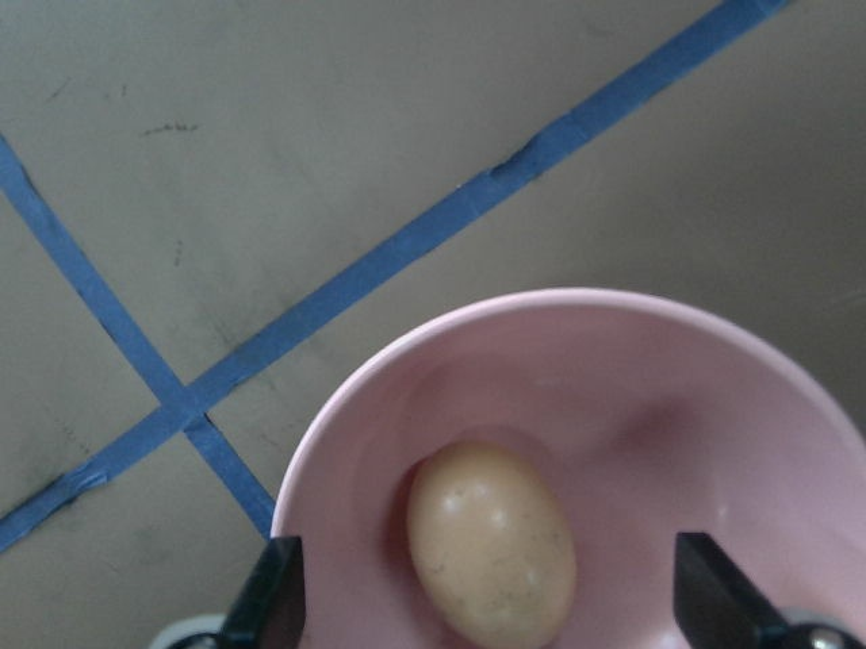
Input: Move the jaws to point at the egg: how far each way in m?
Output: 0.002 meters to the right and 0.004 meters up
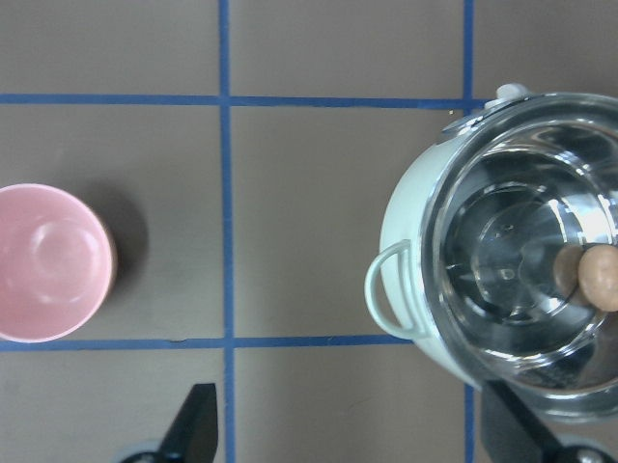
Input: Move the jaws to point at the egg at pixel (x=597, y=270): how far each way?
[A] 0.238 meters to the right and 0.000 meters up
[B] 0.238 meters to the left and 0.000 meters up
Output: [A]
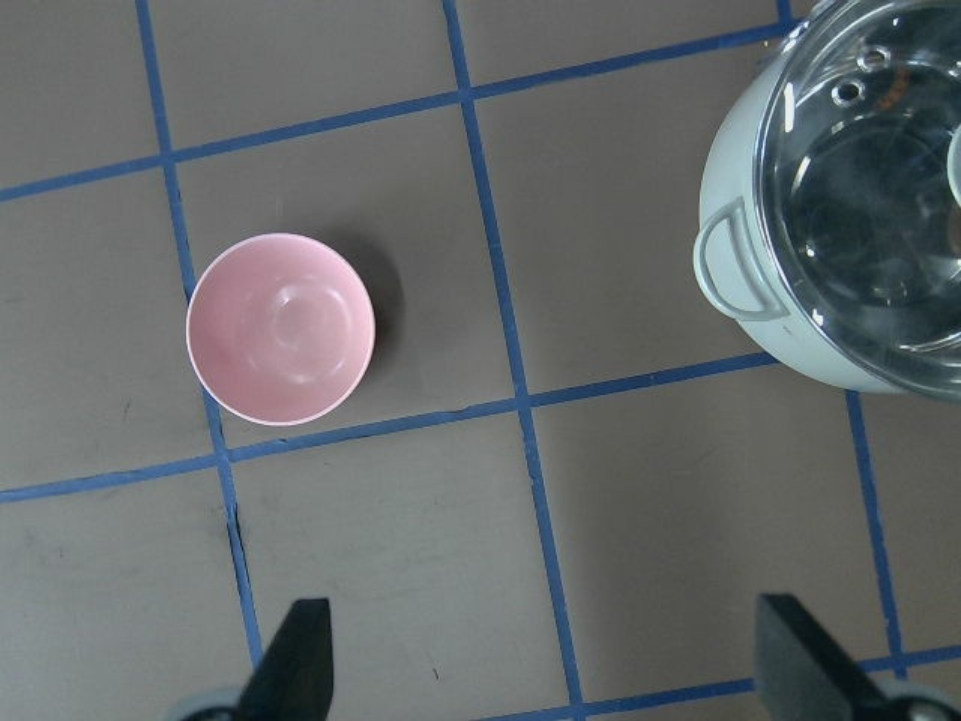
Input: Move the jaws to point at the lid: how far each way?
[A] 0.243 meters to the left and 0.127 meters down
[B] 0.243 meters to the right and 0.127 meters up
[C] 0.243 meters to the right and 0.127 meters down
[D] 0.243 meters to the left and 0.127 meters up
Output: [B]
